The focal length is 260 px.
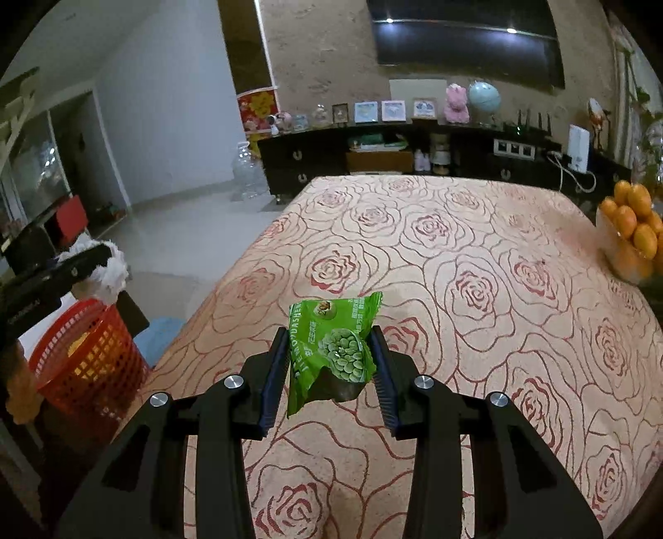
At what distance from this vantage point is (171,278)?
116.0 centimetres

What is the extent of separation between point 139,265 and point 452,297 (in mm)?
1816

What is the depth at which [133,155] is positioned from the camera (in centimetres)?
218.6

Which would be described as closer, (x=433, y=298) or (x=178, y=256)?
(x=433, y=298)

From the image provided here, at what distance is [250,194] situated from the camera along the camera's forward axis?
1836mm

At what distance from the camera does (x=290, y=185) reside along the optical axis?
1470 millimetres

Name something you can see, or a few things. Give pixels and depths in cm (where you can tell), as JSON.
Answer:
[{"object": "red basket", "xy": [89, 352]}, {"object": "green snack wrapper", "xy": [334, 352], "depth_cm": 10.1}]

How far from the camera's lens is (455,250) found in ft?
1.008

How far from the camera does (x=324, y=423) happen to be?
0.169 meters

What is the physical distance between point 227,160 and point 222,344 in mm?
2180

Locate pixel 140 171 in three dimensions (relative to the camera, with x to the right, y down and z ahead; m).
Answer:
(-2.315, -1.248, 2.328)

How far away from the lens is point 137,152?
2152 millimetres

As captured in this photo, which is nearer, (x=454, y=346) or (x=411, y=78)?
(x=454, y=346)

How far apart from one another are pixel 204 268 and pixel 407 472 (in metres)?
1.243

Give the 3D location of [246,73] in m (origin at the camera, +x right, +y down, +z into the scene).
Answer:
(-0.613, -1.485, 1.399)

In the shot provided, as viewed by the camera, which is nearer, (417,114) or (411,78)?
(417,114)

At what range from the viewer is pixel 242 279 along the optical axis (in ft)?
1.080

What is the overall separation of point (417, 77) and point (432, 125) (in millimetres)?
518
